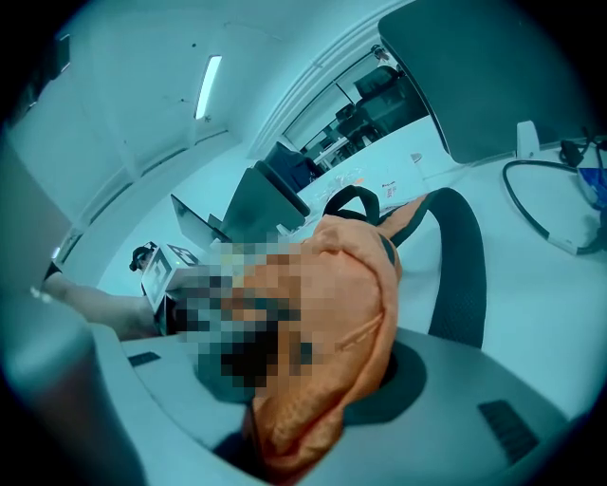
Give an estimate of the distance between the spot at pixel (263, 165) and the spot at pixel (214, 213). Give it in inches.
Somewhere around 105.5in.

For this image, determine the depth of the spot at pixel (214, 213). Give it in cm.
Close to 247.8cm.

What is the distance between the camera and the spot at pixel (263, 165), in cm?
Depth: 38.8cm.

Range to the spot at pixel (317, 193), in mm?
Estimated at 645mm.

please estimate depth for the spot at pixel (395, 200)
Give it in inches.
8.7in or so.

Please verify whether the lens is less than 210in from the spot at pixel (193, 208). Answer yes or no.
yes

